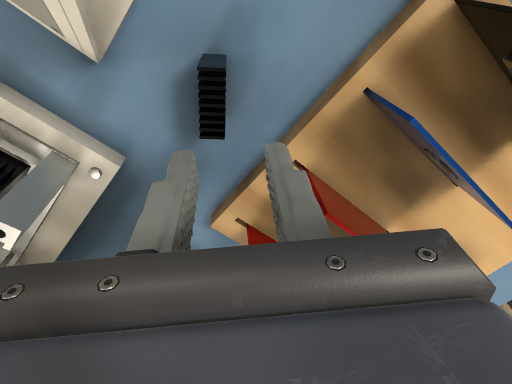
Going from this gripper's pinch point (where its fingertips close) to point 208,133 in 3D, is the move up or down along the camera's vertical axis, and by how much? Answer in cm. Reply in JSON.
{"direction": "up", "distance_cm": 2.4}

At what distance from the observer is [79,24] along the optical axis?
0.143 meters

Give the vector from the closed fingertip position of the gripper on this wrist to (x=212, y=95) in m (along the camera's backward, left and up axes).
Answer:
(-0.028, 0.013, 0.043)

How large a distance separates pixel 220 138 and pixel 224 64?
44 mm

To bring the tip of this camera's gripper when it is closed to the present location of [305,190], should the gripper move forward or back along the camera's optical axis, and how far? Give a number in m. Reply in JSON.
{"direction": "back", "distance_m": 0.043}

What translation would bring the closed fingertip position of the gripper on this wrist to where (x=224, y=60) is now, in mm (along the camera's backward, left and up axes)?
(-36, 7, 67)

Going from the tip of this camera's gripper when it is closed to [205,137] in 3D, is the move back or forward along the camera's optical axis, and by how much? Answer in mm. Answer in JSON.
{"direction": "forward", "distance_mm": 42}

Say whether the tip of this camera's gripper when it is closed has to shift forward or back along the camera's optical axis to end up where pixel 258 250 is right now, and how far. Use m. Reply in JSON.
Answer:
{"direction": "back", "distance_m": 0.086}

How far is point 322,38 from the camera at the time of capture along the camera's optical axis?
214 millimetres

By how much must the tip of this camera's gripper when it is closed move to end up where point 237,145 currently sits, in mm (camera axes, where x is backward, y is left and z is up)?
(-90, 2, 22)

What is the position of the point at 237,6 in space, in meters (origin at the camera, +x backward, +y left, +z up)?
(-0.201, 0.012, 0.116)

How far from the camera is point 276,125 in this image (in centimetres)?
24.6

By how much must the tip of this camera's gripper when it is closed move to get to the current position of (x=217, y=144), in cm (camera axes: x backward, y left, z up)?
(-8.9, 1.8, 2.3)

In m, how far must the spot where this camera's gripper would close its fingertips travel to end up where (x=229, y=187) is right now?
0.112

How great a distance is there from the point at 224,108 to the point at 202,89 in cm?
1.8

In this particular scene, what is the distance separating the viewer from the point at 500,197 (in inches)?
10.84

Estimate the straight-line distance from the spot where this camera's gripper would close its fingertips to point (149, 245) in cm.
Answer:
7.4

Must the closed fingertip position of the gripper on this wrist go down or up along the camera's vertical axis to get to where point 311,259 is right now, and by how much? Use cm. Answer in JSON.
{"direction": "down", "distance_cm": 3.0}

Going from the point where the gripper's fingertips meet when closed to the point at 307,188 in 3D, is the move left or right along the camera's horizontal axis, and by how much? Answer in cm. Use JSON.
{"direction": "right", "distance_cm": 3.2}

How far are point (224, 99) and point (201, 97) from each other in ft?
0.055
